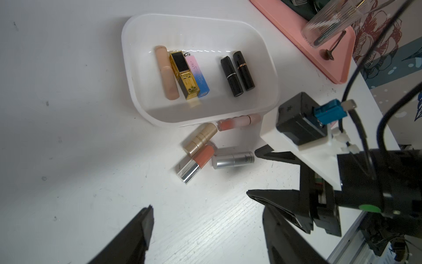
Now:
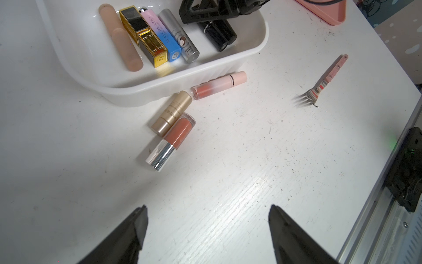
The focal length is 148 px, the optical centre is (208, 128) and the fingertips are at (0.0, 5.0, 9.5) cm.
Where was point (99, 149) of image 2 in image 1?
[143, 158]
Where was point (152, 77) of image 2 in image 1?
[186, 107]
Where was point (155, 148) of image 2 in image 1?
[185, 165]
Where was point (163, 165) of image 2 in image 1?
[190, 180]
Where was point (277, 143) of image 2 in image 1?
[276, 177]
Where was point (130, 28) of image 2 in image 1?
[174, 68]
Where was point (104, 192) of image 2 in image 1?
[143, 192]
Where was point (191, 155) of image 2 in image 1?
[209, 174]
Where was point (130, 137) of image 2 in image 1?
[167, 152]
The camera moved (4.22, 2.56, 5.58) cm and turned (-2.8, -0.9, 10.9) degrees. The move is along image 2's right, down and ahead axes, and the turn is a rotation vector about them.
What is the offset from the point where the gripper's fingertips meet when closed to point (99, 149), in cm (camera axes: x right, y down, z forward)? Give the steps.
Match in image 1: (143, 158)
Lens distortion: small
Without the rotation = (143, 158) rotated by (2.8, 0.9, -10.9) degrees = (152, 162)
Disparity in x = 152 − 99 = 53 px
Pixels from centre = 152 − 208 = -56 px
Depth = (focal length × move right − pixels from centre × move ahead) ÷ disparity = (148 × 4.22 − (-56) × 5.58) ÷ 53 = (624.56 − (-312.48)) ÷ 53 = 937.04 ÷ 53 = 17.7 cm
Right of the camera ≈ -13.0 cm
Down from the camera ≈ 2.3 cm
Offset = (right, down, depth) − fingertips = (-13.0, 2.3, 17.7) − (0.0, 5.0, 9.5) = (-13.0, -2.7, 8.2) cm
Is that point where the fingertips would close? no
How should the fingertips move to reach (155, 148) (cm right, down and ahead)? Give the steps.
Match in image 1: (185, 165)
Lens distortion: small
Without the rotation = (185, 165) rotated by (2.8, 0.9, -10.9) degrees = (194, 161)
Disparity in x = 194 − 155 = 39 px
Pixels from centre = 194 − 208 = -14 px
Depth = (focal length × move right − pixels from centre × move ahead) ÷ disparity = (148 × 4.22 − (-14) × 5.58) ÷ 39 = (624.56 − (-78.12)) ÷ 39 = 702.68 ÷ 39 = 18.0 cm
Right of the camera = (x − centre x) × depth ÷ focal length = (155 − 208) × 18.0 ÷ 148 = -6.4 cm
Down from the camera = (y − centre y) × depth ÷ focal length = (148 − 128) × 18.0 ÷ 148 = 2.4 cm
Offset = (right, down, depth) − fingertips = (-6.4, 2.4, 18.0) − (0.0, 5.0, 9.5) = (-6.4, -2.6, 8.5) cm
Is that point where the fingertips would close? no
